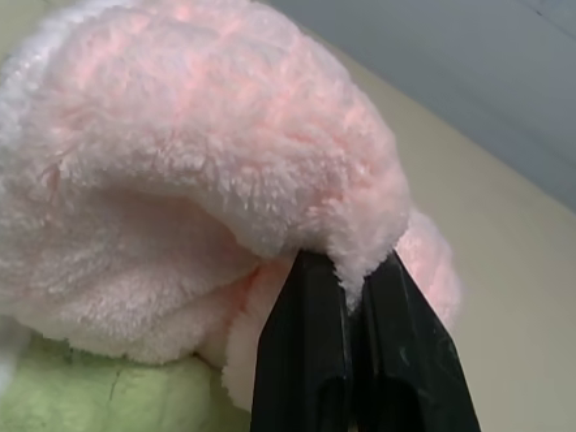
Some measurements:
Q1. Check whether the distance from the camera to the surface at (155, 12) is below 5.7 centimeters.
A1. no

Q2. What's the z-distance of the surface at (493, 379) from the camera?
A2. around 32.3 centimeters

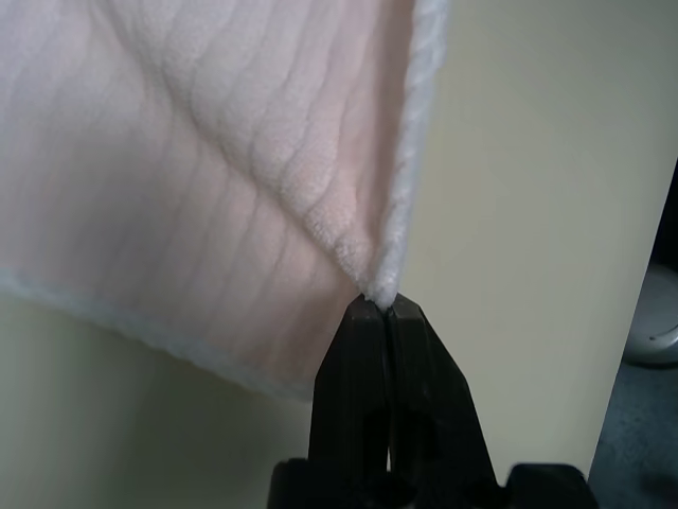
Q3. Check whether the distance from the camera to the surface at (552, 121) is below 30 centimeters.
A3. yes

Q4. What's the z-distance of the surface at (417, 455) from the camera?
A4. around 9.8 centimeters

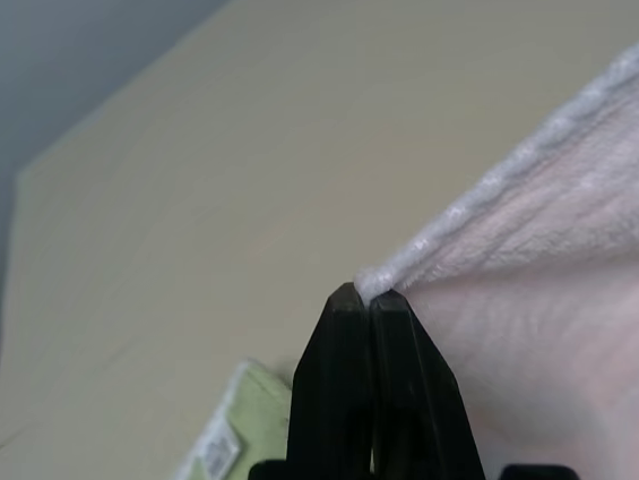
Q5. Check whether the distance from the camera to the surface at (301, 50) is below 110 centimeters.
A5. yes

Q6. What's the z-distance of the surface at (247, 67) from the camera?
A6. around 60.9 centimeters

